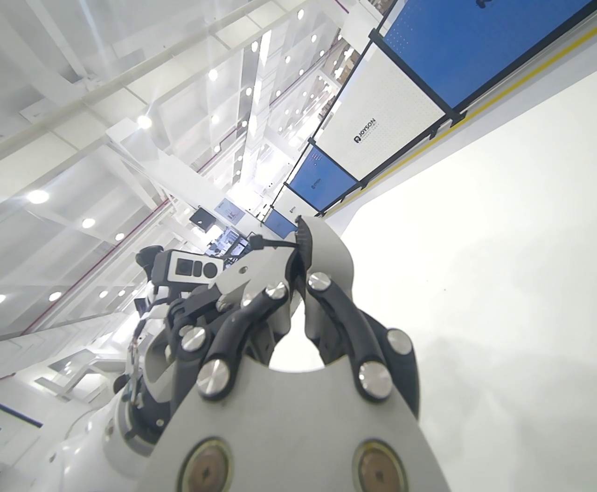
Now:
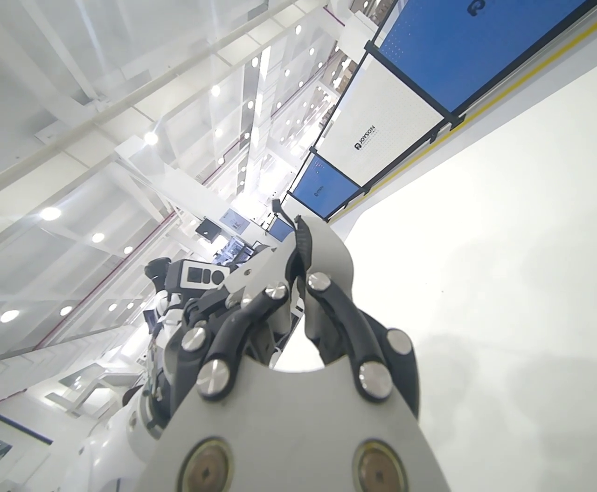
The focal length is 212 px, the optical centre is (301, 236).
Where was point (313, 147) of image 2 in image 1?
[312, 138]
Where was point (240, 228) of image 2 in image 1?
[235, 219]
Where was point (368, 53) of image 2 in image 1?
[372, 42]
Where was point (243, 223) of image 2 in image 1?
[238, 214]
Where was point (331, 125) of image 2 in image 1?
[331, 117]
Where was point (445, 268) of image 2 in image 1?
[446, 267]
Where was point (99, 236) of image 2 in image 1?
[89, 222]
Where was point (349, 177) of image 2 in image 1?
[347, 171]
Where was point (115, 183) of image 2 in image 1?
[106, 168]
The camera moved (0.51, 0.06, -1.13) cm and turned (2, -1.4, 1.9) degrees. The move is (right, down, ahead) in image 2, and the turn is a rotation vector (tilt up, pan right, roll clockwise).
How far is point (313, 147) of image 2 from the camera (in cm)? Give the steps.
Match in image 1: (312, 138)
Lens distortion: small
With the camera's turn undone = (312, 138) rotated by (-2, 1.4, -1.9) degrees = (314, 146)
Shift in x = 314 − 313 = 1 px, too small to triangulate
Depth ≈ 297.2 cm
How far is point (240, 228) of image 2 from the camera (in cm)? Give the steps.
Match in image 1: (235, 219)
Lens distortion: small
With the camera's turn undone = (235, 219) rotated by (-2, 1.4, -1.9) degrees = (240, 229)
Shift in y = 229 − 228 = 1 px, too small to triangulate
Depth ≈ 514.5 cm
